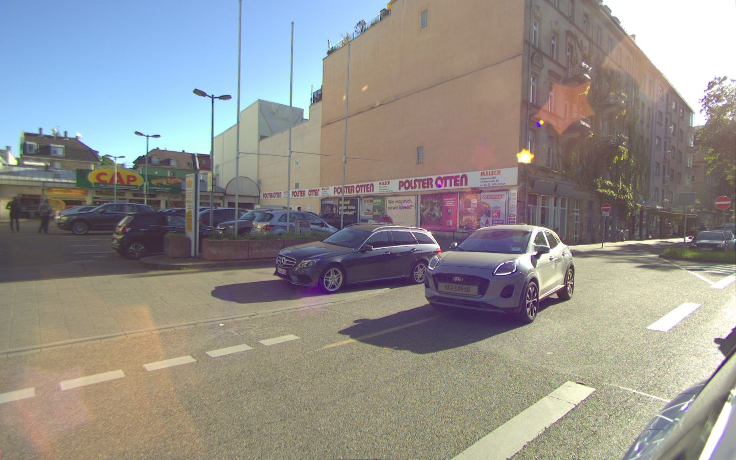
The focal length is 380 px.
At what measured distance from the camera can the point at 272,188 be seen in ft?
179

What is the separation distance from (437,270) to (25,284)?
823 centimetres

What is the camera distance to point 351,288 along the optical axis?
8977mm

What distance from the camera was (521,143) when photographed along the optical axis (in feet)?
73.4

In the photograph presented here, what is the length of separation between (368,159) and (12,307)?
30.1 metres

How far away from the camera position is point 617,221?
34.8 m

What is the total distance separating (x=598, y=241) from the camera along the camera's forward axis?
30.0 meters

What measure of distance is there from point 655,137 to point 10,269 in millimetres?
52805

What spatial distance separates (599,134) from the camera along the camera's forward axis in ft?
100

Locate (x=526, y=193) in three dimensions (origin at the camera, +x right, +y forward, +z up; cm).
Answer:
(980, 2278, 184)

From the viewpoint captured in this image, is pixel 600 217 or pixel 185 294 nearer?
pixel 185 294

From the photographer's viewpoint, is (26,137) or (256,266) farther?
(26,137)

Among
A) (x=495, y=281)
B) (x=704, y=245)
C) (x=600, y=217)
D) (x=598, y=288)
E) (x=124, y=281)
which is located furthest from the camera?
(x=600, y=217)

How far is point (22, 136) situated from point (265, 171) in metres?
59.3

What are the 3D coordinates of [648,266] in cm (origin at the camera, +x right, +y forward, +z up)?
(1046, 1396, -144)

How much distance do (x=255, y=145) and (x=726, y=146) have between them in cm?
6368

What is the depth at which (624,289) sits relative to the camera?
8831mm

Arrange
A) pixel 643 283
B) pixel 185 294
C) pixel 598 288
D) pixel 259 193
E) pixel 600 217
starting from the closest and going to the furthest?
pixel 185 294, pixel 598 288, pixel 643 283, pixel 600 217, pixel 259 193

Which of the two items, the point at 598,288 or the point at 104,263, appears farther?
the point at 104,263

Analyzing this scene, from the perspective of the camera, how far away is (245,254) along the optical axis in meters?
11.7

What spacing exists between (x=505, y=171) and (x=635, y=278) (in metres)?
13.3

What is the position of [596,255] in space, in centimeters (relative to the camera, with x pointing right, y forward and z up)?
(1124, 1832, -139)

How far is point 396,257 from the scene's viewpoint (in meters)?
9.67
